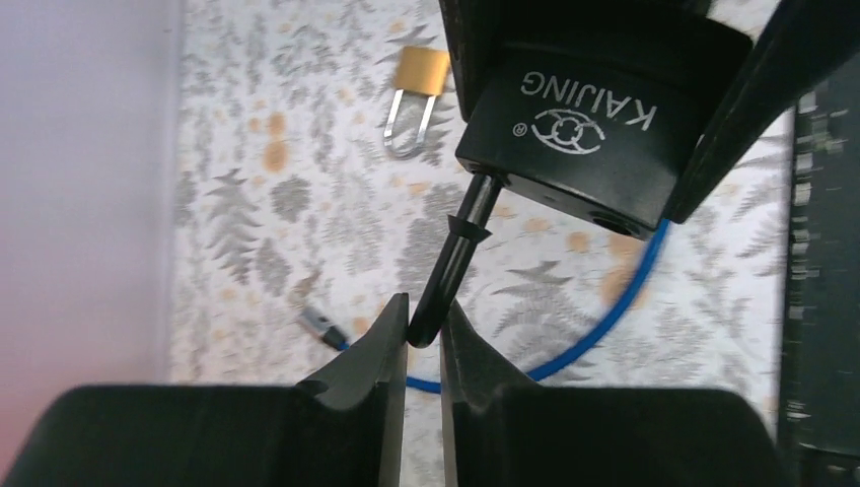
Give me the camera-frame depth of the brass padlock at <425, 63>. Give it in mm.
It's roughly 448 mm from the lens.
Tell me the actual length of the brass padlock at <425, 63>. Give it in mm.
Best guess, 114 mm.
